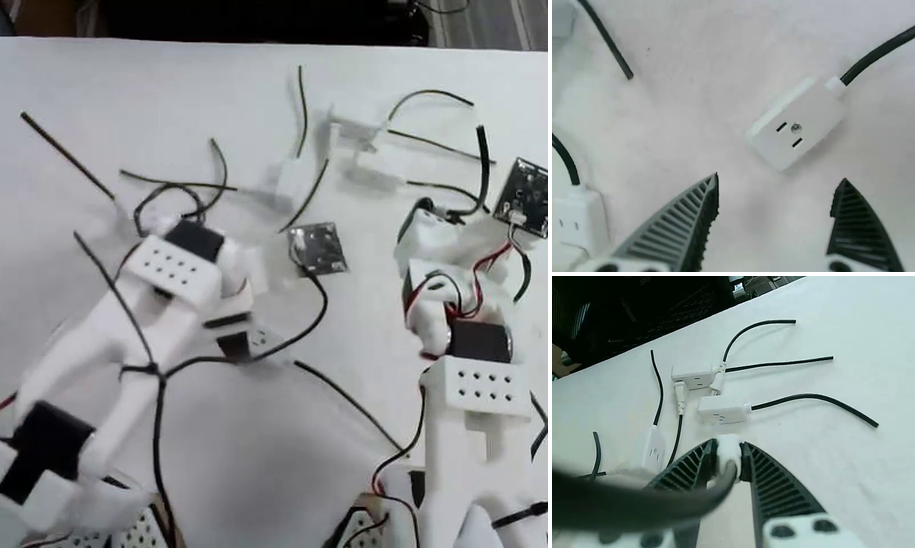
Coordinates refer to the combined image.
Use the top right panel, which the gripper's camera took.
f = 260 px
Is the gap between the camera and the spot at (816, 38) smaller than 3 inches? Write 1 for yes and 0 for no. 0
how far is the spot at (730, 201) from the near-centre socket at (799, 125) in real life approx. 2.9 inches
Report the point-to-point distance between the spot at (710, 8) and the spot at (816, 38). approx. 2.4 inches
